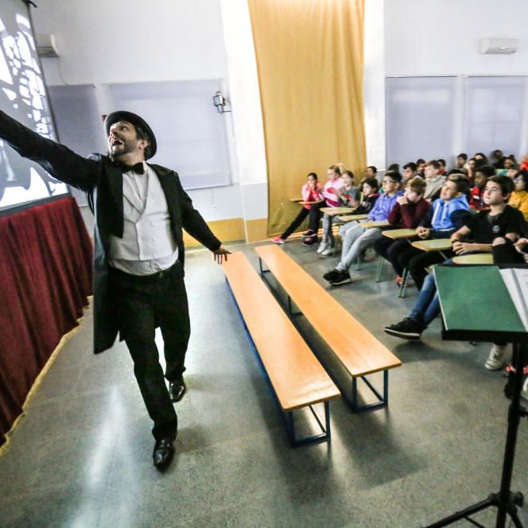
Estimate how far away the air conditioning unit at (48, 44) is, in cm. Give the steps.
Edge pixels: (47, 33), (47, 58)
True size ≈ 29.9 cm
Size in pixels = 58 - 33 = 25 px
Focal length ≈ 370 px
Distance = focal length × true size / size in pixels = 370 × 29.9 / 25 = 442.5 cm
